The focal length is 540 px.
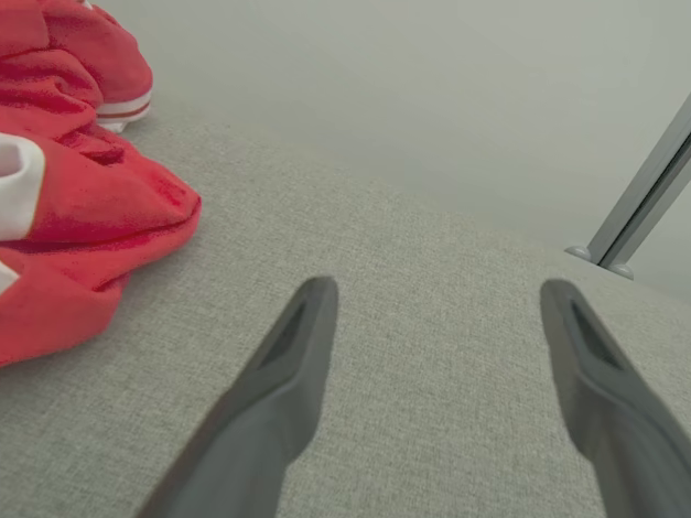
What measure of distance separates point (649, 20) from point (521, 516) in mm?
575

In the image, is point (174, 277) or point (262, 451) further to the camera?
point (174, 277)

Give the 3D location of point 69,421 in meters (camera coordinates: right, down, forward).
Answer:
(-0.095, 0.057, 0.210)

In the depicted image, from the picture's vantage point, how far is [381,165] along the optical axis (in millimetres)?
746

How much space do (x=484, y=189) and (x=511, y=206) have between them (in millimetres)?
47

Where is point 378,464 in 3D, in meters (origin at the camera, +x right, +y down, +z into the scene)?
(0.014, 0.084, 0.221)

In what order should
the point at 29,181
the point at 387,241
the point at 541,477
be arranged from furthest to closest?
1. the point at 387,241
2. the point at 541,477
3. the point at 29,181

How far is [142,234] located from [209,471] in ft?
0.67

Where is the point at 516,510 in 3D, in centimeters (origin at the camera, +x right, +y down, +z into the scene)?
(7.1, 10.6, 21.7)

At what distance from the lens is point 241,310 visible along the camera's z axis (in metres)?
0.27

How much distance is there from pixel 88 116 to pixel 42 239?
10.1 cm

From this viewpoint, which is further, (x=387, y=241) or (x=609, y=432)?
(x=387, y=241)

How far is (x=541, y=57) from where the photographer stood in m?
0.61

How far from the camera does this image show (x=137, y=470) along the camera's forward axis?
0.20m

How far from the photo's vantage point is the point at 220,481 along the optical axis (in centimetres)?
6.9

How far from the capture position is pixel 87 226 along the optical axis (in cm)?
22.8

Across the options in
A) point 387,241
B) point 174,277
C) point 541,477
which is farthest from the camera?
point 387,241

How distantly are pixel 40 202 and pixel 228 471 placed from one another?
17.4 centimetres

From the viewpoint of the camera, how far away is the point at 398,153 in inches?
28.84

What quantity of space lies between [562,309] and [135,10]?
78.6 cm

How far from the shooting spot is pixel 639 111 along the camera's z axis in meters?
0.61

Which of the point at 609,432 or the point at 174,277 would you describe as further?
the point at 174,277

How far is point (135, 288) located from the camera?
10.43 inches
